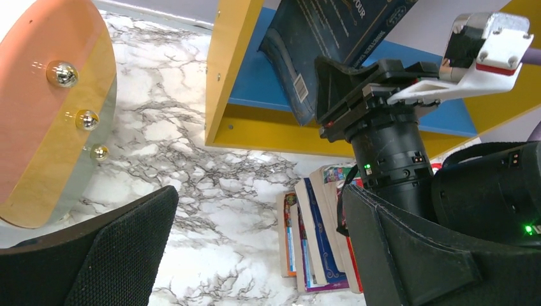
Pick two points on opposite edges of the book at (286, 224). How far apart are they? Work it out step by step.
Physical size ≈ 12.9 cm
Opposite edges: (286, 193), (286, 276)
Size in the image = 276 − 193 = 83 px
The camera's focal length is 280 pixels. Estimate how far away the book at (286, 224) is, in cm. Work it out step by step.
Distance from the camera = focal length × physical size ÷ size in the image = 280 × 12.9 ÷ 83 = 43.5 cm
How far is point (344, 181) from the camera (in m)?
0.34
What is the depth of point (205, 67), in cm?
55.1
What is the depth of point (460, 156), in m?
0.19
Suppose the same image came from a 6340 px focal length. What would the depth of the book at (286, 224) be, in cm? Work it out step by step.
Distance from the camera = focal length × physical size ÷ size in the image = 6340 × 12.9 ÷ 83 = 985.4 cm
